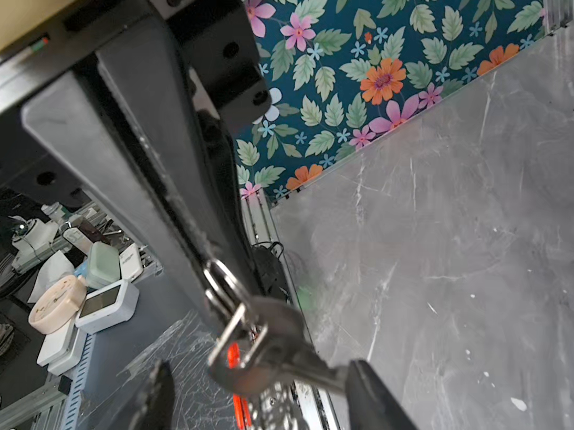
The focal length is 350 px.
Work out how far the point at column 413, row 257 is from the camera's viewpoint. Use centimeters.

56.5 cm

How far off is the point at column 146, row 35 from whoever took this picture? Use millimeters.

89 mm

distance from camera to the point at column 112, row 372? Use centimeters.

68.8 cm

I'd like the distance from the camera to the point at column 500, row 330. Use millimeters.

458 mm

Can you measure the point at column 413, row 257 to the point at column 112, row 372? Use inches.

23.1 in

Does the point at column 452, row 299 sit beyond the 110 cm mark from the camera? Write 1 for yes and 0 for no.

0

